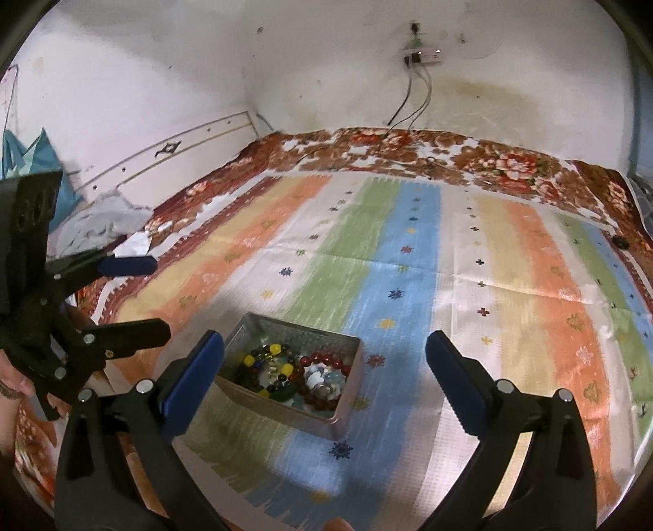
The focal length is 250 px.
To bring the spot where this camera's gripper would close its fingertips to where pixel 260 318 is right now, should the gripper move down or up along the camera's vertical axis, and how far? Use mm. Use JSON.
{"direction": "down", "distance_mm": 25}

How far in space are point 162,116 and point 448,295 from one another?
1.26 metres

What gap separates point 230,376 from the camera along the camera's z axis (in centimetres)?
25.9

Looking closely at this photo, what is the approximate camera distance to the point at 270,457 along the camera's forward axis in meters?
0.20

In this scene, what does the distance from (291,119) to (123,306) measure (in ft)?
4.12

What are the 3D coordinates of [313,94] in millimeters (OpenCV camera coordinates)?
(-68, -883, 1089)

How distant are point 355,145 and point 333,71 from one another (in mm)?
439

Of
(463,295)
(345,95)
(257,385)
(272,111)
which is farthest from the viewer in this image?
(272,111)

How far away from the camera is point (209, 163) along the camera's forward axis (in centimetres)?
105.1

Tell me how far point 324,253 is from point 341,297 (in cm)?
12.0

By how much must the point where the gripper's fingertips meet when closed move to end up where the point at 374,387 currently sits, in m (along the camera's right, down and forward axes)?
(0.053, 0.102, 0.126)

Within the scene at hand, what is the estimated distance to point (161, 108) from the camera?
0.79 metres

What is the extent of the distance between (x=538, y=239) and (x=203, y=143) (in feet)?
4.44

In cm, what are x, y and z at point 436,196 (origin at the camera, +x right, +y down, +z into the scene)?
(30.0, -18.7, 62.1)

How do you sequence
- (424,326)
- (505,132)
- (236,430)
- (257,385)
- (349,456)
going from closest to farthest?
(349,456), (236,430), (257,385), (424,326), (505,132)

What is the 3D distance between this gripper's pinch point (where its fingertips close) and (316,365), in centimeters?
16.4

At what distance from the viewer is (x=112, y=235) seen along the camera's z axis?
58.9cm

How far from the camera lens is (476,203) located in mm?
578

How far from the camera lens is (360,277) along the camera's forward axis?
40.8 cm

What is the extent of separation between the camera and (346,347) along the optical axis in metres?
0.25

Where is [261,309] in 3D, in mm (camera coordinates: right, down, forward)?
(-100, 69, 373)

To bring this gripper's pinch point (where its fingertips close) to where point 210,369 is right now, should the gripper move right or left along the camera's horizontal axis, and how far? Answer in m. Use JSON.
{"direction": "left", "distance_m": 0.050}

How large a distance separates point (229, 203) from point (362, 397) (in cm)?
68.4

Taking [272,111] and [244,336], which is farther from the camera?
[272,111]

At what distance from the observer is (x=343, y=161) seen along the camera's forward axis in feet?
2.99

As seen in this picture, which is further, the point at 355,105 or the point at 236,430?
the point at 355,105

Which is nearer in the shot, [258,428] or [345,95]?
[258,428]
